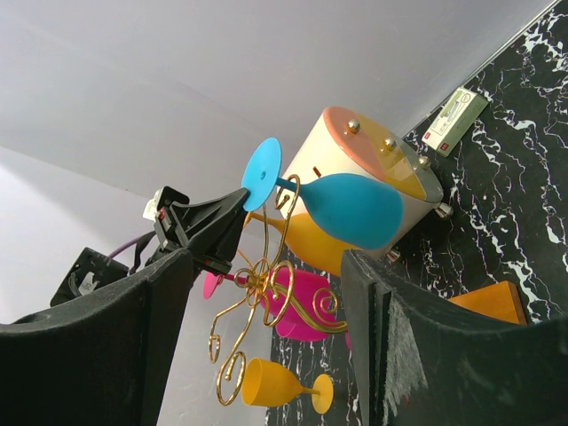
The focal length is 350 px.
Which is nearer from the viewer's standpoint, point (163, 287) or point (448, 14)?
point (163, 287)

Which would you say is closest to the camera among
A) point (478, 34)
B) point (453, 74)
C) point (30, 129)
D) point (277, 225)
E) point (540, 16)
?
point (277, 225)

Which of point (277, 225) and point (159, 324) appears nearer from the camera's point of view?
point (159, 324)

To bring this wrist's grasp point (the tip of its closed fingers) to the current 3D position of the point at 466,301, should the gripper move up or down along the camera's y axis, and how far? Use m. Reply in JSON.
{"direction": "down", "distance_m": 0.102}

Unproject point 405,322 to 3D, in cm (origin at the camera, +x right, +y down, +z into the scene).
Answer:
(2.7, 2.4, 7.8)

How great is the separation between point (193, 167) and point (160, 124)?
149mm

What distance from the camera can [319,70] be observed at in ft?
2.32

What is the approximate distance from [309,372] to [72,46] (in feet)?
2.80

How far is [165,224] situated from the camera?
395 mm

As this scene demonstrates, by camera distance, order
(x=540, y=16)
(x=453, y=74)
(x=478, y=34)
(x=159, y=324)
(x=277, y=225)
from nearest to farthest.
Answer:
(x=159, y=324) → (x=277, y=225) → (x=540, y=16) → (x=478, y=34) → (x=453, y=74)

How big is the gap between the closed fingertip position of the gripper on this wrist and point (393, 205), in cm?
27.4

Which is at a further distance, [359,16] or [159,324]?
[359,16]

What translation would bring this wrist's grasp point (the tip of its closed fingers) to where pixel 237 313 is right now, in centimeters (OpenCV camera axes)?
(-13.0, 26.8, 87.0)

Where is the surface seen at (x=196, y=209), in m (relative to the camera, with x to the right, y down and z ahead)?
(-0.099, -0.007, 0.393)

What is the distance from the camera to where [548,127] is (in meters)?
0.49

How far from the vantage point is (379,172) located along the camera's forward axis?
498 millimetres

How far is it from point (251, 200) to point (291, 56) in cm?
46.0

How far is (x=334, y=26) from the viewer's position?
0.64m

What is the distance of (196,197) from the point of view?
1.05m

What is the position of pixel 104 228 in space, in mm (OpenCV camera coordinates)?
(-489, 33, 941)

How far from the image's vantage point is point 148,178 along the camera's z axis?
39.09 inches

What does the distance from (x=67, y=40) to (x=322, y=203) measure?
66.6 centimetres

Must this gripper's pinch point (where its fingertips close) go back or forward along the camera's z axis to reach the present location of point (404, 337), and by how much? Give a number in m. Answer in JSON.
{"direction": "back", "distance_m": 0.071}

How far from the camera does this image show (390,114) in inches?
30.45

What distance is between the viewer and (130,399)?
0.09 m

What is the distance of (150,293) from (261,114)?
75.3 cm

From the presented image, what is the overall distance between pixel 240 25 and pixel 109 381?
0.70 meters
